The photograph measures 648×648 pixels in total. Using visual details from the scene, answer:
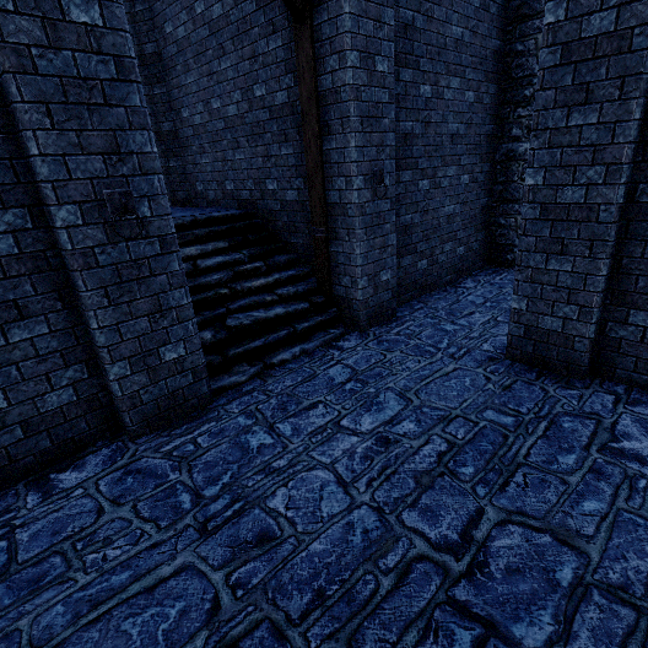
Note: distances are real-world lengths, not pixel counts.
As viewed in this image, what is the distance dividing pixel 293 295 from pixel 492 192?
5736 millimetres

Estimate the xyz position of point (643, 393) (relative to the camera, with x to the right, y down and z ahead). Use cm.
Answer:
(367, 80, 427)

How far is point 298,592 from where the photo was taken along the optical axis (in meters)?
2.58

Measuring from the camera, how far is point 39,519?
342 centimetres

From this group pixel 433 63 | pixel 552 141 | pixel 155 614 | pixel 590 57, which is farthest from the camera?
pixel 433 63

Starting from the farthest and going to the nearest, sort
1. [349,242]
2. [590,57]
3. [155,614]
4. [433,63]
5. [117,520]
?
[433,63] > [349,242] > [590,57] > [117,520] > [155,614]

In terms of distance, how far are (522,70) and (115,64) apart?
315 inches

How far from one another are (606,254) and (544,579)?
3.33 metres

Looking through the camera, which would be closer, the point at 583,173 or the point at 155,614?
the point at 155,614

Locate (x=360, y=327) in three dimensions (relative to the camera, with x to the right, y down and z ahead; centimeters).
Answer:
(63, 7, 656)

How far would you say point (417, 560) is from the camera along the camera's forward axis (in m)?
2.70

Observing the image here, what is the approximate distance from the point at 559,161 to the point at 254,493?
4582mm

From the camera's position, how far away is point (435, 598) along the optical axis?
2440mm

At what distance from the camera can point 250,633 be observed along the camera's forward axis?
2.37 m

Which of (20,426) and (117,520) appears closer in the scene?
(117,520)

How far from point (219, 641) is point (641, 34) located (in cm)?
577

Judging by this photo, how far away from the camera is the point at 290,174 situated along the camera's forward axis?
23.0 ft

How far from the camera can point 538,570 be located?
8.31ft

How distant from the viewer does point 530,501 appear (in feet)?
10.0

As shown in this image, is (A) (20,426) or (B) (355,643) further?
(A) (20,426)

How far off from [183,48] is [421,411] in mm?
8459

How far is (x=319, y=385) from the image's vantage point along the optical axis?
16.7ft

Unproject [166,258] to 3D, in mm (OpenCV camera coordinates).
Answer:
(-1604, -663, 4157)
